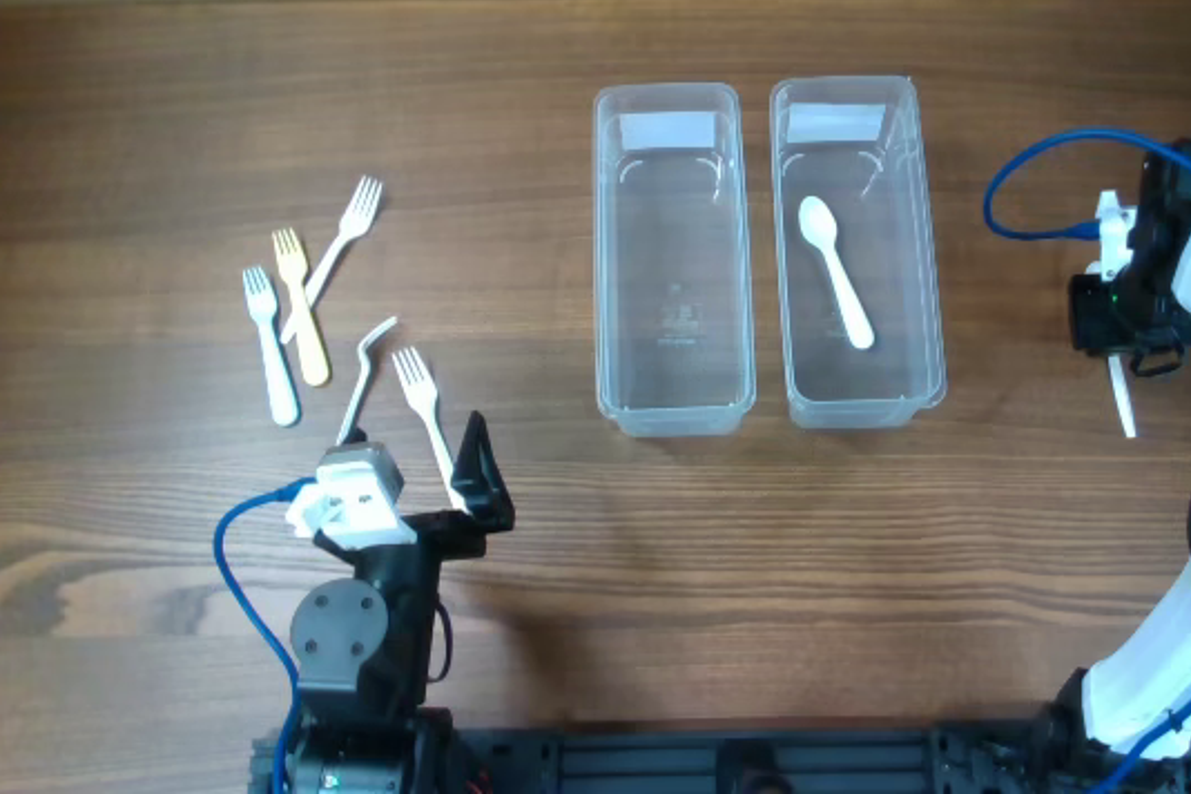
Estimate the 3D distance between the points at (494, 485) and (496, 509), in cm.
3.6
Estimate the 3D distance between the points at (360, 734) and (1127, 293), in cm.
63.6
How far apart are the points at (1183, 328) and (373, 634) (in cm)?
67.2
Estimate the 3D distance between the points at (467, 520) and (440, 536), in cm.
3.4
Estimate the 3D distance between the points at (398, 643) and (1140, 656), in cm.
45.6
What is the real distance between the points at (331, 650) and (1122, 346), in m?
0.650
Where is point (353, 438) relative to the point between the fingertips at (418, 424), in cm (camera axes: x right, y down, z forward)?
-4.8, 1.0, -0.3
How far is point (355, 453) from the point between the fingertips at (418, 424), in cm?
5.3
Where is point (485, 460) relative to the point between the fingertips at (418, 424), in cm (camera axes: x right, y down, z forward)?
5.4, 2.6, -1.7
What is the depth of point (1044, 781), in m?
0.737
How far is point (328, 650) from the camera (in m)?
0.584
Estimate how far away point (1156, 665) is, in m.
0.607
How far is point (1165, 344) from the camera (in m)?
0.847
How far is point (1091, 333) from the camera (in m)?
0.855
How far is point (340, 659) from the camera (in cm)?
58.1
